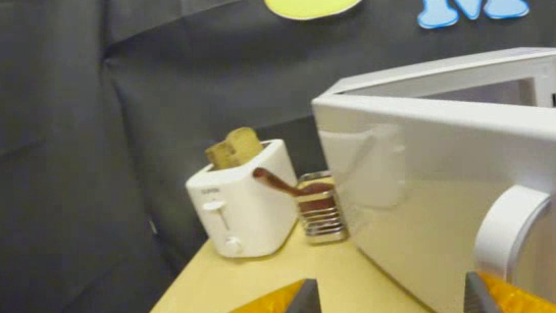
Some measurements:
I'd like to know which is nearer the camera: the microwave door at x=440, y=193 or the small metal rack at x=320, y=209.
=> the microwave door
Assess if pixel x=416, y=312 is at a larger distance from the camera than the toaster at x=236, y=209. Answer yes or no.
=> no
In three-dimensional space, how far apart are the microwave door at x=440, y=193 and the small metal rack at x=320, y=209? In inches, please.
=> 14.3 inches
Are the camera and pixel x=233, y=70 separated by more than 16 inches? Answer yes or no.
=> yes
